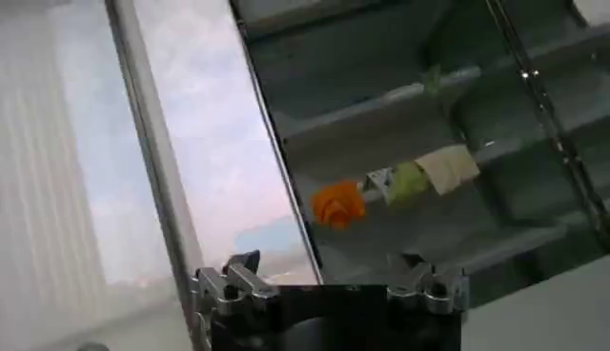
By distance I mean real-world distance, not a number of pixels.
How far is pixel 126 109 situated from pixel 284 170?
4.185 feet

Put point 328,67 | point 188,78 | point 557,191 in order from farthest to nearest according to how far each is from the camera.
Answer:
point 188,78, point 328,67, point 557,191

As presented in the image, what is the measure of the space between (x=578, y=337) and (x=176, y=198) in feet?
5.58

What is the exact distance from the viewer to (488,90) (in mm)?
1337

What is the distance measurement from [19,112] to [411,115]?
2194 mm

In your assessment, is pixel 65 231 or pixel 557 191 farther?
pixel 65 231

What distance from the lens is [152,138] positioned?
5.844 feet

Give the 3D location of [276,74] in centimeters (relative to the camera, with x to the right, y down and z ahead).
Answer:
(-14.6, -52.4, 157.4)

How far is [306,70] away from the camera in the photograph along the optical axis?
63.54 inches

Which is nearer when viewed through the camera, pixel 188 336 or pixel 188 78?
pixel 188 336

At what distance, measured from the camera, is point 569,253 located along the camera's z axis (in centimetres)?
123.5

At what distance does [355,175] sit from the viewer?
1568 mm

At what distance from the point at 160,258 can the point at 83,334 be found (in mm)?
538

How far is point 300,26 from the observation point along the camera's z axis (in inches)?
52.43

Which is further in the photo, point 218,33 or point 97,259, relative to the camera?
point 218,33

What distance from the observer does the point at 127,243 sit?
1.70 m

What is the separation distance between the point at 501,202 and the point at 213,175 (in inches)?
58.61

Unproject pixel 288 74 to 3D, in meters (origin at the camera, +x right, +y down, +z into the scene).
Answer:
(-0.091, -0.533, 1.601)

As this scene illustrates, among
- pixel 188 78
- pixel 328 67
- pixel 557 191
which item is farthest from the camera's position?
pixel 188 78

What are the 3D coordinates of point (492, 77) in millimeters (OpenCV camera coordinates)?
(771, -421, 1292)

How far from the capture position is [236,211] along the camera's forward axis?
1708mm

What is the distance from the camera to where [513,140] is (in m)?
1.25

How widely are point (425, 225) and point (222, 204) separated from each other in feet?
3.46
